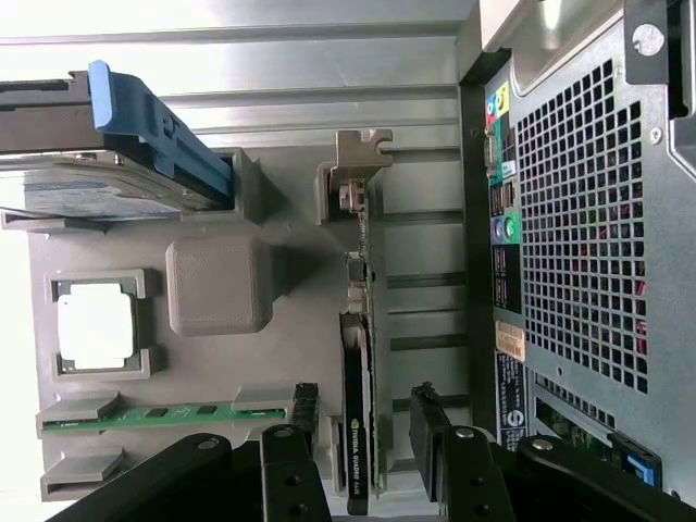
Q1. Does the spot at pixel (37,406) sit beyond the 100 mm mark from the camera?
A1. yep

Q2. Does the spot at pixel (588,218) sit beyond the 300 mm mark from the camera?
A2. nope

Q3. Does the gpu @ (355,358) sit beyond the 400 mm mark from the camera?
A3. nope

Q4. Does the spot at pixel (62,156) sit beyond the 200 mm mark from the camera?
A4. nope

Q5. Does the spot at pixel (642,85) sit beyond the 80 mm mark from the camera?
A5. yep

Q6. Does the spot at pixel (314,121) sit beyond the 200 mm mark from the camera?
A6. yep

